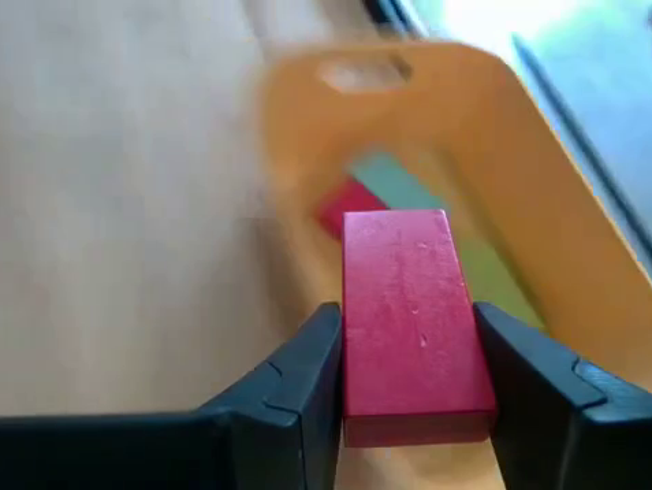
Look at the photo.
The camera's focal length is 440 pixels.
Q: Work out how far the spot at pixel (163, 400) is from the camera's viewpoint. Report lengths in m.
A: Looks like 0.203 m.
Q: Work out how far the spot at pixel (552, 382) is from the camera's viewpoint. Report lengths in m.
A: Looks like 0.063 m.
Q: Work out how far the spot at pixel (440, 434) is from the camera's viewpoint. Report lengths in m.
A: Looks like 0.086 m.
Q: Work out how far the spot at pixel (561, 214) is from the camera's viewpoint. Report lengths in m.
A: Looks like 0.213 m.
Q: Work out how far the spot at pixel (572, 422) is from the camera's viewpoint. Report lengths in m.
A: Looks like 0.057 m.
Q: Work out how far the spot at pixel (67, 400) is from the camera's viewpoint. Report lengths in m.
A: Looks like 0.196 m.
